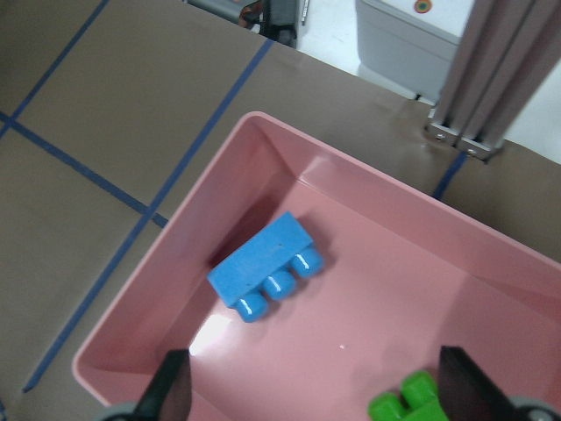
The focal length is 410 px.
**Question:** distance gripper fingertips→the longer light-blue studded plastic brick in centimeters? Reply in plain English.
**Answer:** From the fingertips, the distance to the longer light-blue studded plastic brick comes to 20.0 cm.

